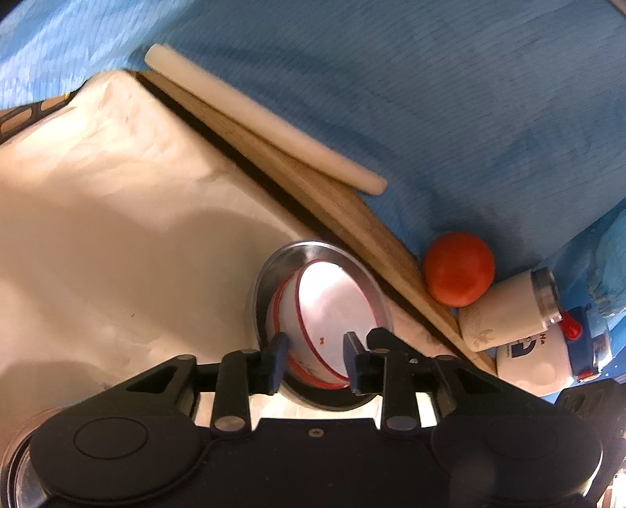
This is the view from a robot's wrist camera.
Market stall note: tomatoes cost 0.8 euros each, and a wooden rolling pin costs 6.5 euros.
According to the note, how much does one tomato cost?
0.8 euros

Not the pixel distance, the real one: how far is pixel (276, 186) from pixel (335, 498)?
239 millimeters

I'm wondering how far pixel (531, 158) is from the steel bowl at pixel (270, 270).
226 millimeters

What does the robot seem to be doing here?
It seems to be placing a white, red-rimmed container into a metal bowl or picking it up from there.

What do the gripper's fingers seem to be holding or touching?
A white container with red edges

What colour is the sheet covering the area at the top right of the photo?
The sheet is blue.

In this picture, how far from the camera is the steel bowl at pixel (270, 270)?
187 millimeters

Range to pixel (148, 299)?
171 millimeters

